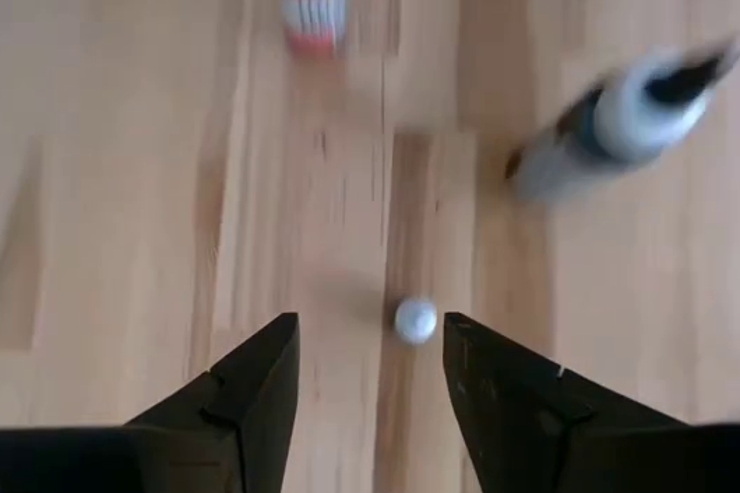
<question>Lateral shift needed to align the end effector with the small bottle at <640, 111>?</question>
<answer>right by 88 millimetres</answer>
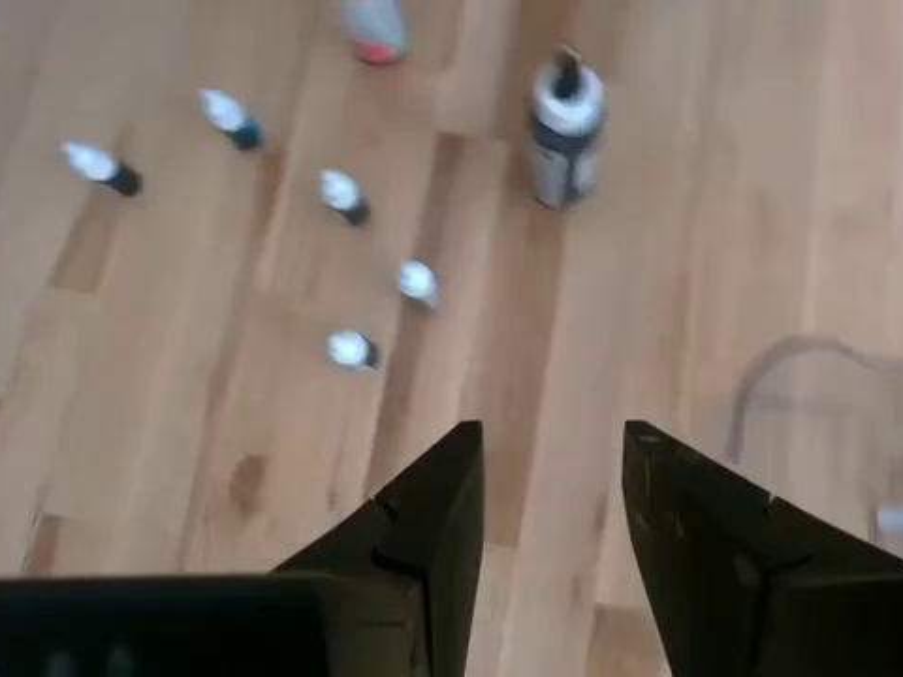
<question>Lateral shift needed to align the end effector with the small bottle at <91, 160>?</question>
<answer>left by 237 millimetres</answer>
